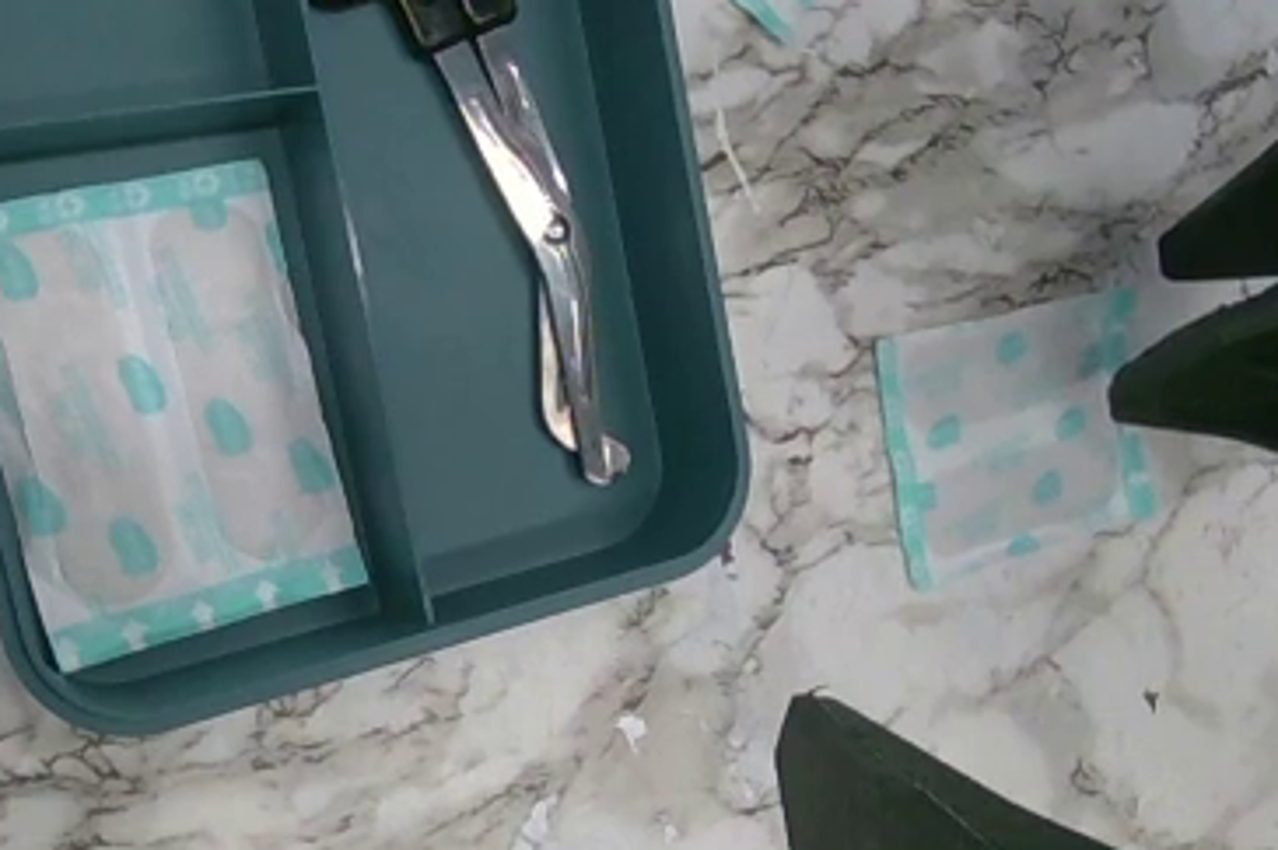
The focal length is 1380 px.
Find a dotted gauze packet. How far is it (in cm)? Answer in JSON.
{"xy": [124, 309], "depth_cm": 26.6}
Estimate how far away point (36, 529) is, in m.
0.261
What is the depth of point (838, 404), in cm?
33.7
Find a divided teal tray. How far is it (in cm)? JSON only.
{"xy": [124, 29], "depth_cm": 26.3}
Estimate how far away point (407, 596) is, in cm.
27.3
